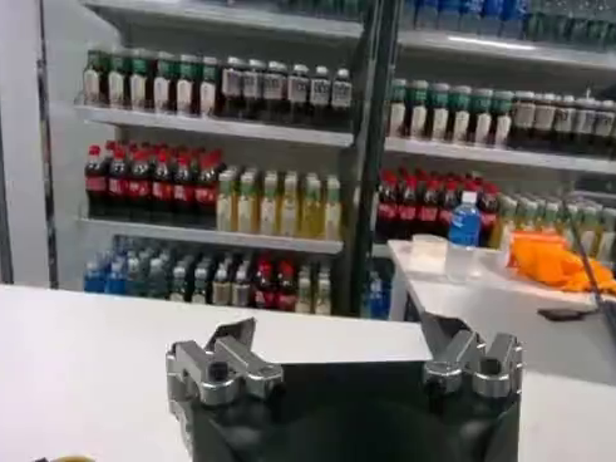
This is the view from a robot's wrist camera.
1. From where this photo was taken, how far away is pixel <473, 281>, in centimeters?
The depth is 95.1 cm.
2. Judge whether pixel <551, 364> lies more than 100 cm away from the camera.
No.
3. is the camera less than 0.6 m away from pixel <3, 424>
Yes.
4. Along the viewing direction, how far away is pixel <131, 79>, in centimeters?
I'd say 136.0 cm.
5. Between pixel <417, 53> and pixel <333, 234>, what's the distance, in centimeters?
Roughly 69.9 cm.
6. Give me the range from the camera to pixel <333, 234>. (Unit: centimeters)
142.0 cm from the camera.
